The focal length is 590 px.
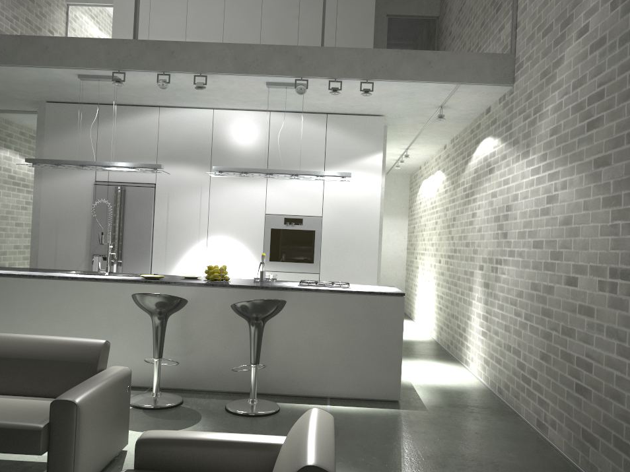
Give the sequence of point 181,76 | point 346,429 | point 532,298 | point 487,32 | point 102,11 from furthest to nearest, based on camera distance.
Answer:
point 102,11 > point 487,32 > point 181,76 > point 532,298 > point 346,429

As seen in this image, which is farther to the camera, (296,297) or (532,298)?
(296,297)

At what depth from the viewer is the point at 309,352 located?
5252mm

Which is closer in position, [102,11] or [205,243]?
[205,243]

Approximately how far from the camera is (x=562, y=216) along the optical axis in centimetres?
430

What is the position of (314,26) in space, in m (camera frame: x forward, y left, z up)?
(9.35, 0.01, 3.33)

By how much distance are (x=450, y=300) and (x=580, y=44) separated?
14.8 feet

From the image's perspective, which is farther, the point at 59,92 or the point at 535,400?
the point at 59,92

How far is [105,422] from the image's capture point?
3.31m

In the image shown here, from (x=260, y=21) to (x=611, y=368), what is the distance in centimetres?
771

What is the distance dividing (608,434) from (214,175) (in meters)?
4.18

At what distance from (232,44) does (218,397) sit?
3333 mm

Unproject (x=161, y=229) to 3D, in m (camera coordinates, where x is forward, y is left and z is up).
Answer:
(7.22, 1.89, 0.08)

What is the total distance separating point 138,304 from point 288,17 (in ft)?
20.4

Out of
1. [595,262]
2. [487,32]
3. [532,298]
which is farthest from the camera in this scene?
[487,32]

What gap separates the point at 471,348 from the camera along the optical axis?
267 inches

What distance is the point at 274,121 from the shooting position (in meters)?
7.20

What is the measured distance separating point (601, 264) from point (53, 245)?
6170 millimetres

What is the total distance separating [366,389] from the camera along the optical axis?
523cm

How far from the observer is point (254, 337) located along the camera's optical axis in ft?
15.6

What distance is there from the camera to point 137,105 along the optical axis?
23.9 feet

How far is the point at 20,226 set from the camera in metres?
7.92

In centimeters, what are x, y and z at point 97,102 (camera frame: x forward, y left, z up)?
(724, 269, 165)
